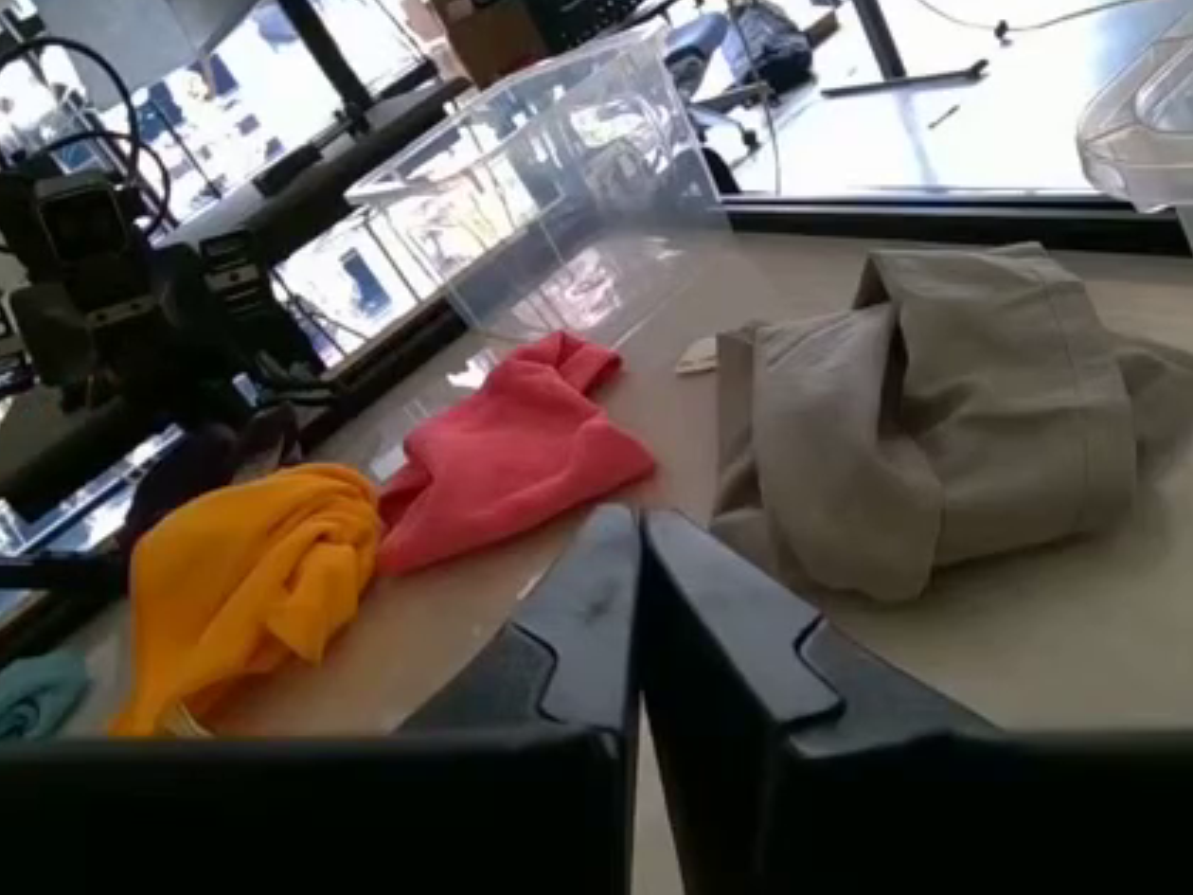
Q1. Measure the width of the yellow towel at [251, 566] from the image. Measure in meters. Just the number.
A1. 0.100

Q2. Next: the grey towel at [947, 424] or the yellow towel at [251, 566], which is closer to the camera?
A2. grey towel

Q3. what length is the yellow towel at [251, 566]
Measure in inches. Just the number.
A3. 5.6

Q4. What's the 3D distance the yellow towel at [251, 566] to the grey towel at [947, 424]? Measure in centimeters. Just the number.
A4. 35.1

